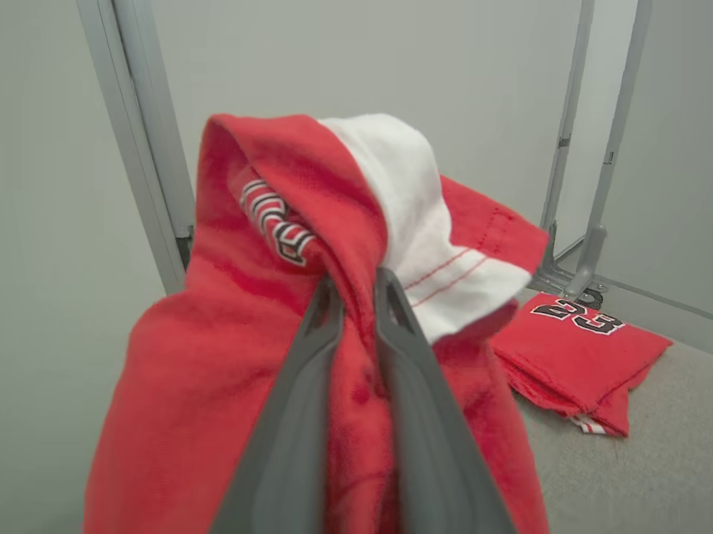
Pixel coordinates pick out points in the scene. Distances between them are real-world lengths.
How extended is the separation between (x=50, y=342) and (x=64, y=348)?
1.7 centimetres

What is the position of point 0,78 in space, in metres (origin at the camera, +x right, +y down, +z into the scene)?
(-0.334, -0.177, 0.329)

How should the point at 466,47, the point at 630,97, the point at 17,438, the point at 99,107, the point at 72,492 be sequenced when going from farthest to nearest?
1. the point at 630,97
2. the point at 466,47
3. the point at 72,492
4. the point at 17,438
5. the point at 99,107

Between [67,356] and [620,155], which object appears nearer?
[67,356]

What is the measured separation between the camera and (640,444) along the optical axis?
33.7cm

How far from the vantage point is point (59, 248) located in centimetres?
40.3

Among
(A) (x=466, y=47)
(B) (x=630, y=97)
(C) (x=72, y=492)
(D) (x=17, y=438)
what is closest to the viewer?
(D) (x=17, y=438)

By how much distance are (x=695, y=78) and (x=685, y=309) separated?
51.5cm

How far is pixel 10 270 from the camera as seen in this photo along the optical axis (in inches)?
15.09

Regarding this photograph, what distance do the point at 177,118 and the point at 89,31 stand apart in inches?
4.38

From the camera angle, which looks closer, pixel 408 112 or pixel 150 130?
pixel 150 130

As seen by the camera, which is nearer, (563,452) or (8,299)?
(563,452)

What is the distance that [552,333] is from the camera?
0.490 metres

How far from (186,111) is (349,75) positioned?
0.241m

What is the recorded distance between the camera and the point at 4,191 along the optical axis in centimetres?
35.9

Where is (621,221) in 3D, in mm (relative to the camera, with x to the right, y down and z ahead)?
(643, -110, 853)

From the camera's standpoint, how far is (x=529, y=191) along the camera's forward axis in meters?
0.931

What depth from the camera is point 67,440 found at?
473 millimetres

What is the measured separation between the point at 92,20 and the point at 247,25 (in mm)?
163

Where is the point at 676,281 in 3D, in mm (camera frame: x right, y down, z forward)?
(755, 35, 819)

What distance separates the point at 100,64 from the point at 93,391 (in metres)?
0.393

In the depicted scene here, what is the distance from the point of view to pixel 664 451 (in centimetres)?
33.0

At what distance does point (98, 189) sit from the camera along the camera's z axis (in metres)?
0.406
